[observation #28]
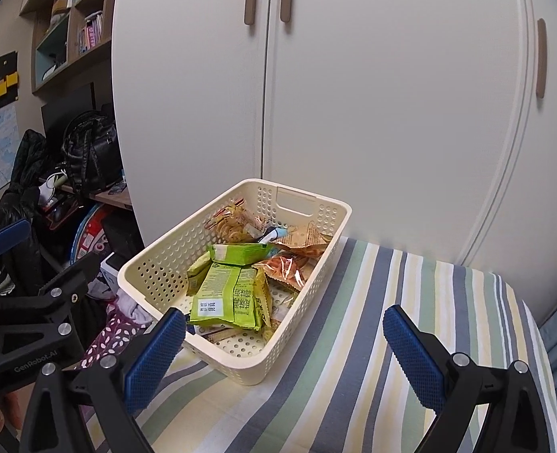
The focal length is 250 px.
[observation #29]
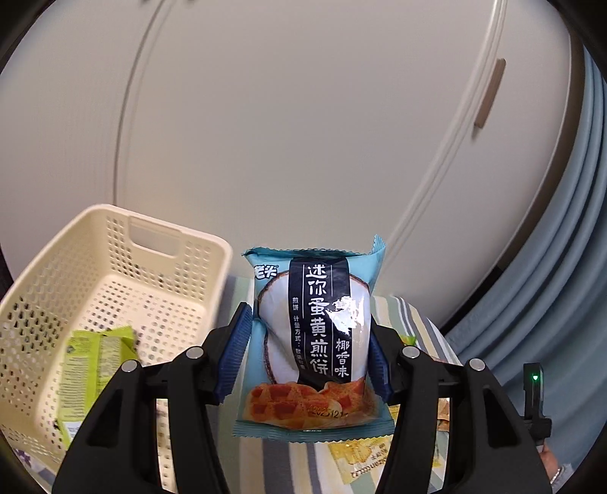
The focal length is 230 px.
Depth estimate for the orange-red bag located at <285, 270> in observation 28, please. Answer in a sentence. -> The camera is 340 mm from the orange-red bag located at <285, 270> in observation 28.
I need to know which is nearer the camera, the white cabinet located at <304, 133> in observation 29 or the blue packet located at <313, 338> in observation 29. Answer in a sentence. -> I'd say the blue packet.
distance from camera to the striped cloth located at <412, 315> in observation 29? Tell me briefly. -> Looks like 471 mm.
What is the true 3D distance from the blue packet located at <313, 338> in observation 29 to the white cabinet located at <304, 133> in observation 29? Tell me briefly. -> Estimated: 247 mm.
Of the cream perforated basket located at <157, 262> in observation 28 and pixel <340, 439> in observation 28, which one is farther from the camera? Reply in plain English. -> The cream perforated basket located at <157, 262> in observation 28, by depth.
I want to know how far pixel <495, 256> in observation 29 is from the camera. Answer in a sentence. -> It's 539 mm away.
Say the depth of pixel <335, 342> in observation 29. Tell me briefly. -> Estimated at 86 mm.
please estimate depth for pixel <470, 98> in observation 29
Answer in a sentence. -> It's roughly 247 mm from the lens.
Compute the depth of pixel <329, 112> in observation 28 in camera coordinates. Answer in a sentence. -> That's 376 mm.
